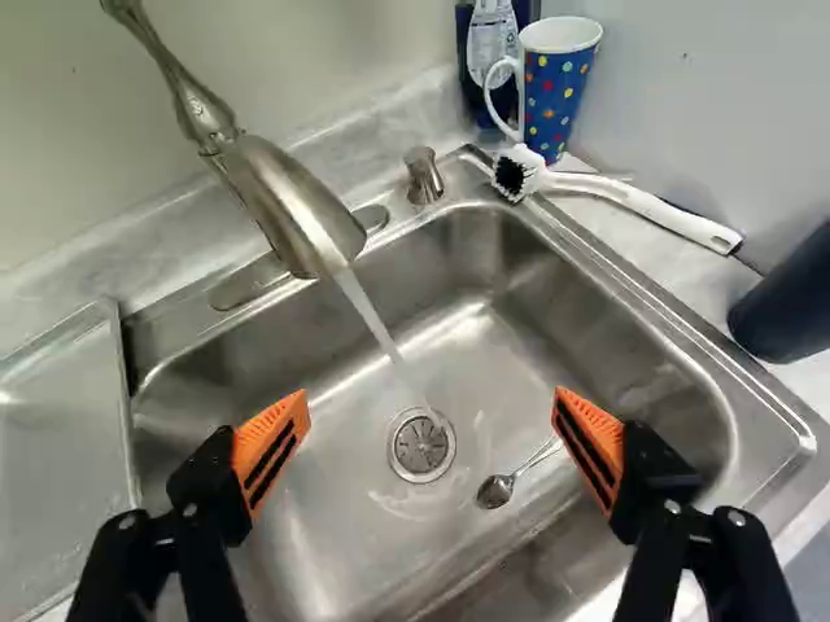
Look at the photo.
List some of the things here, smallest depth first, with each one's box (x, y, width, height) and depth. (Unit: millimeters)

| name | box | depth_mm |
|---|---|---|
| metal faucet | [101, 0, 266, 279] | 173 |
| blue polka dot mug | [484, 17, 119, 148] | 330 |
| dish soap bottle | [455, 0, 74, 128] | 362 |
| white dish brush | [492, 144, 251, 111] | 381 |
| metal faucet | [405, 146, 40, 60] | 428 |
| metal spoon | [476, 438, 87, 71] | 442 |
| metal sink strainer | [389, 407, 67, 76] | 496 |
| stainless steel sink | [127, 148, 703, 474] | 553 |

